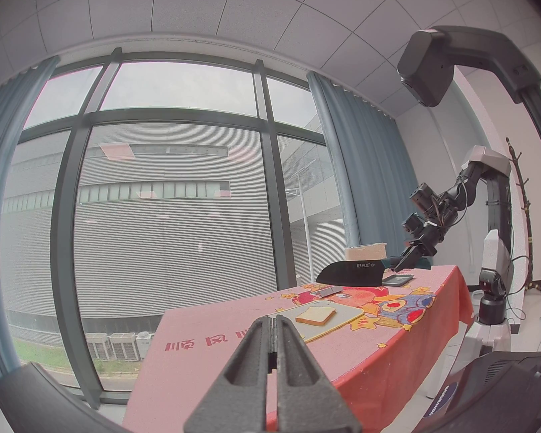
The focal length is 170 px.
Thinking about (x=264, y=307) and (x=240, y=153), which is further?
(x=240, y=153)

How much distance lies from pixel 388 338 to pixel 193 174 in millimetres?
1292

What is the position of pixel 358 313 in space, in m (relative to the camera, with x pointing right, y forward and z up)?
(0.231, 0.385, -0.248)

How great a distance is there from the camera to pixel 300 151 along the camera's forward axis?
1610 millimetres

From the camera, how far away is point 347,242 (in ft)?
4.505

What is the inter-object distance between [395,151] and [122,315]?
3.419 metres

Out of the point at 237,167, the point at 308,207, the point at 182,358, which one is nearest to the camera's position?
the point at 182,358

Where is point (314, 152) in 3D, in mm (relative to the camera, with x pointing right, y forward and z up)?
(438, 1686, 643)

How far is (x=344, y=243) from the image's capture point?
157.0 centimetres

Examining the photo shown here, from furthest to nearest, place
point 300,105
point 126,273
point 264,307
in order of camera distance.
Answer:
point 300,105, point 126,273, point 264,307

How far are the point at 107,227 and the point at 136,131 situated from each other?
28.20 inches

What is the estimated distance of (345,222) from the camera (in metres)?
1.384

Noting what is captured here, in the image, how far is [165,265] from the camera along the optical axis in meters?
0.954

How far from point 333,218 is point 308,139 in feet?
2.692

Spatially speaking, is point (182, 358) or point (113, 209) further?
point (113, 209)

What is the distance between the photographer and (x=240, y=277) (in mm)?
1138

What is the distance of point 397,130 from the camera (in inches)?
96.07

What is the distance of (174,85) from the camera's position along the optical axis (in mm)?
1210

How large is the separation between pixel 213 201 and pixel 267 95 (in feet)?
3.832

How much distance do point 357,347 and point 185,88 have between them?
6.320 feet

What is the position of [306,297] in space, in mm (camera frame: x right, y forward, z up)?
(139, 616, -308)

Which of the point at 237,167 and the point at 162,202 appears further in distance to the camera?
the point at 237,167

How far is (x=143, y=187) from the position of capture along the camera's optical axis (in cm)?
98.5
